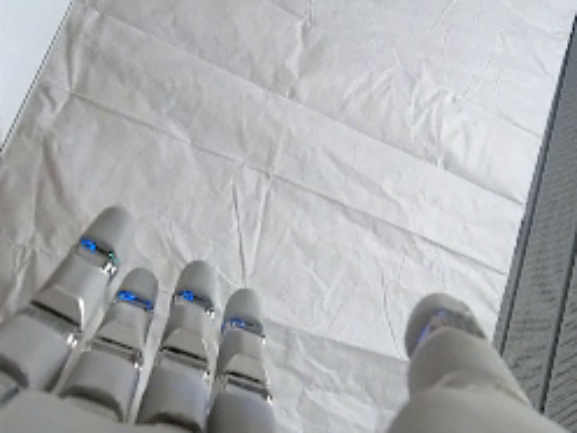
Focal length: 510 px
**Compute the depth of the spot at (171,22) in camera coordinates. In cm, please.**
~76.7 cm

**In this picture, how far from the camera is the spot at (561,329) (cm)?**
~168.6 cm

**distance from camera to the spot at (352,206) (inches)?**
~33.2 in

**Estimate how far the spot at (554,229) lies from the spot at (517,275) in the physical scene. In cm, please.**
~19.0 cm

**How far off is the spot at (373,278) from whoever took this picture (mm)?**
~840 mm

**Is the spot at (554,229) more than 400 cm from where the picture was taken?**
nope

